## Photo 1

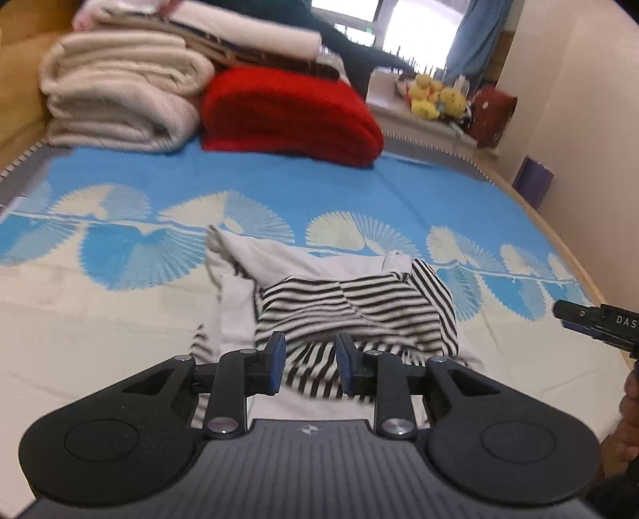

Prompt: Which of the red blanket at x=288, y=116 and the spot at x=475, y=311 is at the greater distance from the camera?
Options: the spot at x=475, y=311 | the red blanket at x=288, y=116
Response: the red blanket at x=288, y=116

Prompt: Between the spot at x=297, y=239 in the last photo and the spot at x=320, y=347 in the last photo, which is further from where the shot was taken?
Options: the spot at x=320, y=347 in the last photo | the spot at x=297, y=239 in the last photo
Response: the spot at x=297, y=239 in the last photo

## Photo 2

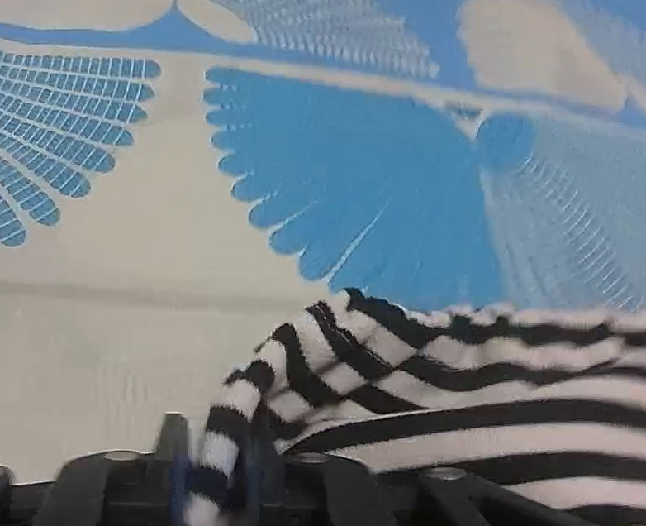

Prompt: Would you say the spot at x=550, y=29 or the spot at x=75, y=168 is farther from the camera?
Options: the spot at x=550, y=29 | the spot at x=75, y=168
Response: the spot at x=550, y=29

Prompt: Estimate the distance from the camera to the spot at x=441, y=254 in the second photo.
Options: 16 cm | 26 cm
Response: 26 cm

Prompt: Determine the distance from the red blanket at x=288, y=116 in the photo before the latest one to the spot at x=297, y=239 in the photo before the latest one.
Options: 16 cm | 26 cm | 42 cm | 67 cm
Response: 42 cm

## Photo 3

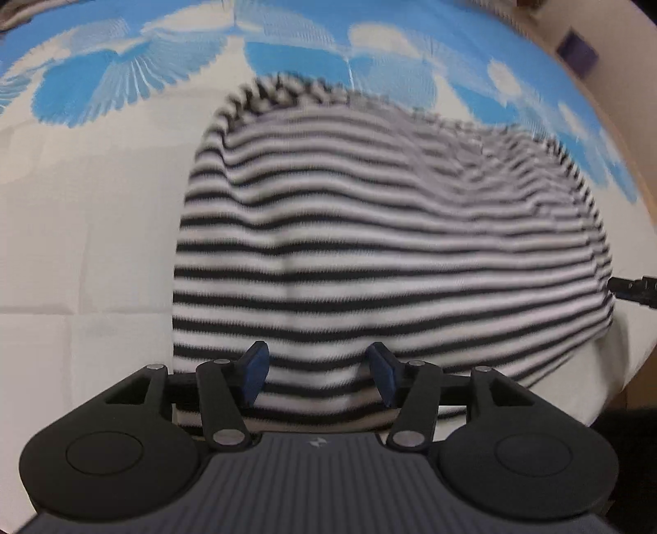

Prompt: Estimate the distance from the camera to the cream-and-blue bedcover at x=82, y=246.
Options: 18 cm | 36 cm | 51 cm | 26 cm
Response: 18 cm

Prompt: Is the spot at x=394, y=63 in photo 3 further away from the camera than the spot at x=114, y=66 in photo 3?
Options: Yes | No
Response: Yes

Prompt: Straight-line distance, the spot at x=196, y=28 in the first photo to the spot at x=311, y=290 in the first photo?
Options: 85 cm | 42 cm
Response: 85 cm

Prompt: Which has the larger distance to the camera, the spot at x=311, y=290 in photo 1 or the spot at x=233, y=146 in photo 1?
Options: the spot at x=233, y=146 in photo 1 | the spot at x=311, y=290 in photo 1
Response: the spot at x=233, y=146 in photo 1

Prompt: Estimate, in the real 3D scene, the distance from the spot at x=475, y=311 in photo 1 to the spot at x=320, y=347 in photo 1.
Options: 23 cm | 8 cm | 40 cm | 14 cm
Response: 40 cm

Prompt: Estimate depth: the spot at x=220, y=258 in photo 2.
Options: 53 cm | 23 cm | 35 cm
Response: 23 cm

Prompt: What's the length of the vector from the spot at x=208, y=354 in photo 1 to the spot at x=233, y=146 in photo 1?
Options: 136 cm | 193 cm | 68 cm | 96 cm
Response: 68 cm

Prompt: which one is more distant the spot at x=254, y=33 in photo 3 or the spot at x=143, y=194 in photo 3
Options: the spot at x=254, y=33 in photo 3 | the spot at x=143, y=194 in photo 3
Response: the spot at x=254, y=33 in photo 3

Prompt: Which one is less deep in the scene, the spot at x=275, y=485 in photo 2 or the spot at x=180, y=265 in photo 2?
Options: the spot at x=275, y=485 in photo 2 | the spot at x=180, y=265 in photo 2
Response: the spot at x=275, y=485 in photo 2

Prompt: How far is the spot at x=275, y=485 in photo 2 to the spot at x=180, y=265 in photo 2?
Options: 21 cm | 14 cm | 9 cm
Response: 14 cm

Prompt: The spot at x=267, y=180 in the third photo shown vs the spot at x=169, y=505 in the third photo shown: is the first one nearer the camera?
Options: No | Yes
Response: No

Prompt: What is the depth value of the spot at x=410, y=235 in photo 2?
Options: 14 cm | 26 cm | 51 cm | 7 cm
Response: 26 cm

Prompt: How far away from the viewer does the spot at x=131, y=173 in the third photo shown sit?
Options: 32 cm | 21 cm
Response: 21 cm

